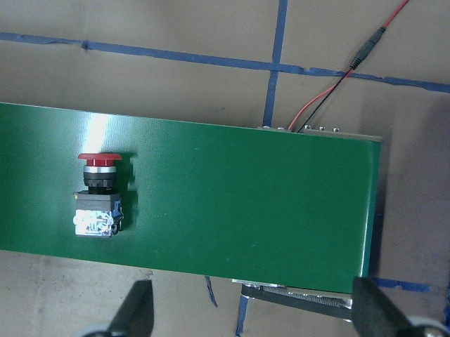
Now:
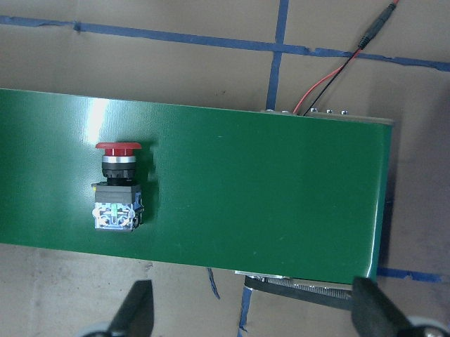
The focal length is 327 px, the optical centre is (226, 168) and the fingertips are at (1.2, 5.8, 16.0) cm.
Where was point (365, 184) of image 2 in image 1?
[356, 197]
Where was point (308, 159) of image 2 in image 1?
[299, 174]
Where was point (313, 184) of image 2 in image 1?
[304, 197]
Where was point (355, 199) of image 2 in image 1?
[345, 210]
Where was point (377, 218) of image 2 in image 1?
[368, 230]
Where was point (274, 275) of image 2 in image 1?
[269, 284]
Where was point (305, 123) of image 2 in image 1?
[296, 140]
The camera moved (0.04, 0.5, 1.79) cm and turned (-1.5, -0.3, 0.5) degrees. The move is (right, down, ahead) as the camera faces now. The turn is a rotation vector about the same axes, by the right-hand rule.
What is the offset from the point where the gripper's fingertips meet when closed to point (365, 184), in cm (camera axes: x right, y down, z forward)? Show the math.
In image 1: (356, 197)
Lens distortion: small
Without the rotation = (356, 197) rotated by (1.5, 0.3, -0.5) degrees = (358, 187)
Parallax in x = 358 - 365 = -7 px, too small to triangulate
Estimated depth ≈ 30.3 cm
Right of the camera = (x - centre x) · depth / focal length = (365 - 226) · 30.3 / 327 = 12.9 cm
Down from the camera = (y - centre y) · depth / focal length = (184 - 168) · 30.3 / 327 = 1.5 cm
Offset = (right, down, depth) - fingertips = (12.9, 1.5, 30.3) - (1.2, 5.8, 16.0) = (11.7, -4.3, 14.3) cm
Between the fingers? no
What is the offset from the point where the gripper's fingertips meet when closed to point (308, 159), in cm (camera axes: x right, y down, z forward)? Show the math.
In image 1: (299, 174)
Lens distortion: small
Without the rotation = (299, 174) rotated by (1.5, 0.3, -0.5) degrees = (301, 165)
Parallax in x = 301 - 308 = -7 px, too small to triangulate
Estimated depth ≈ 30.5 cm
Right of the camera = (x - centre x) · depth / focal length = (308 - 226) · 30.5 / 327 = 7.6 cm
Down from the camera = (y - centre y) · depth / focal length = (159 - 168) · 30.5 / 327 = -0.8 cm
Offset = (right, down, depth) - fingertips = (7.6, -0.8, 30.5) - (1.2, 5.8, 16.0) = (6.4, -6.6, 14.5) cm
Between the fingers? no
